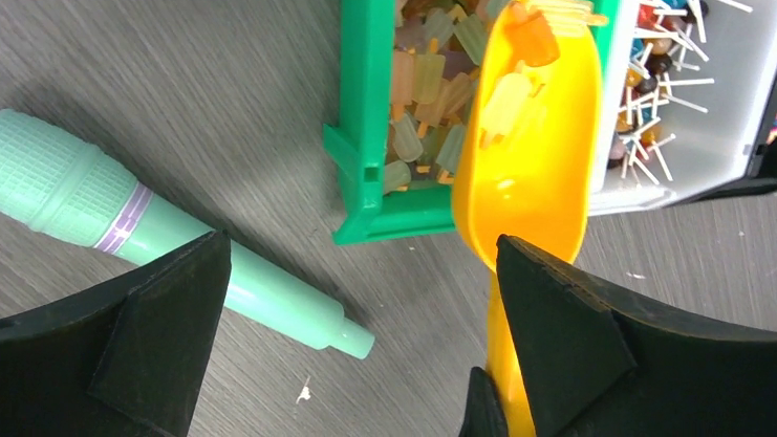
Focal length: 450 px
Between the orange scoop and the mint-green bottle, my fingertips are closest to the orange scoop.
